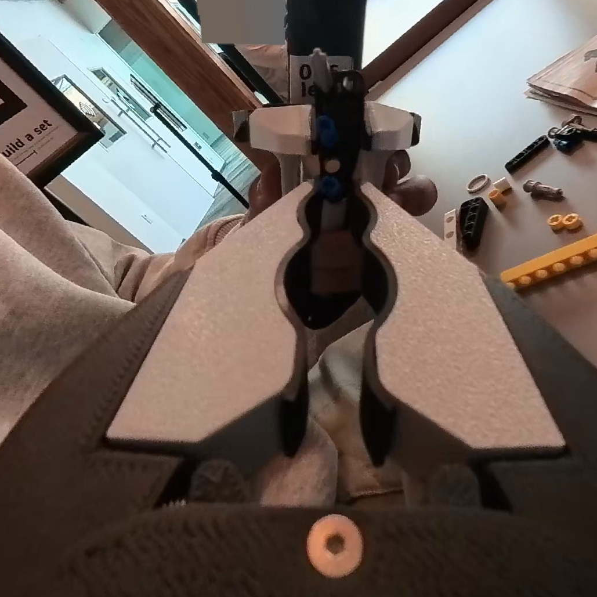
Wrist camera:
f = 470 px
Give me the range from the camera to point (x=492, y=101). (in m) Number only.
0.362
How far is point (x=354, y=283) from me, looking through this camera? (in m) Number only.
0.251
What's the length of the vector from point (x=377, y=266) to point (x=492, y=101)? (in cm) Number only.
34.3
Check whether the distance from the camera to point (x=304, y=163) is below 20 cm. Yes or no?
Yes
